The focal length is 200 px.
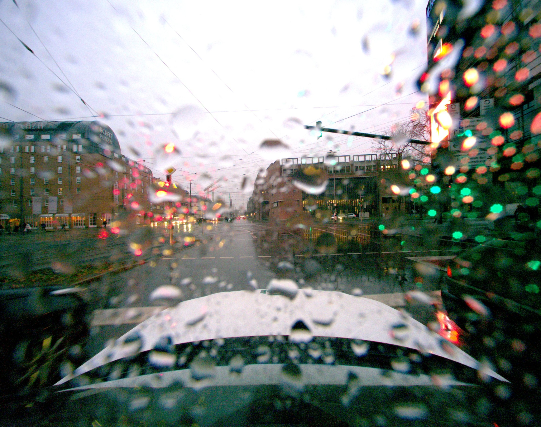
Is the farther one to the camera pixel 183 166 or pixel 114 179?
pixel 114 179

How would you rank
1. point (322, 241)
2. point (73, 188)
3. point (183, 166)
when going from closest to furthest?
point (183, 166)
point (322, 241)
point (73, 188)

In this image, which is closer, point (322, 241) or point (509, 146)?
point (509, 146)

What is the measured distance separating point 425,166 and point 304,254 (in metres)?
10.6

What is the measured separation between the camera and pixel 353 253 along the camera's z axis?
764 cm

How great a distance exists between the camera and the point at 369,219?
137ft

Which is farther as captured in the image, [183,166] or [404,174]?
[404,174]

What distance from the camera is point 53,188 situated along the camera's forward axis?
51967 mm

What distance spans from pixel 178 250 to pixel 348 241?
121 ft

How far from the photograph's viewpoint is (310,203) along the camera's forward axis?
57.8m

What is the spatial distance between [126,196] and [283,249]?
74003mm

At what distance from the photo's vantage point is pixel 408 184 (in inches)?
517

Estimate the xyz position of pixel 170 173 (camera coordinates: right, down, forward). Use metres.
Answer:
(-5.20, -1.89, 10.16)

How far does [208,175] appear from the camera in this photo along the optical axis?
1081 cm

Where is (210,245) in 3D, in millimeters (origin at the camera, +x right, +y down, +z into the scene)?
(-3354, 1752, 10679)

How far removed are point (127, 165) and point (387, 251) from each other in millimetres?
11879

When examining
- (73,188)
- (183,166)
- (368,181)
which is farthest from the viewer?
(73,188)

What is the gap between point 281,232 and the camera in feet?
222

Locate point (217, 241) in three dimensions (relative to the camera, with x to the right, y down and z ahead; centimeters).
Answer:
(-356, 180, 1272)

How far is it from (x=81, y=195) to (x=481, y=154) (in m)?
73.9

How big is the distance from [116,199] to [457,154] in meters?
72.8

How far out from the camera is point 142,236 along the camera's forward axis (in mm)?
19204

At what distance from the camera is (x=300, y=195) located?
65996 mm
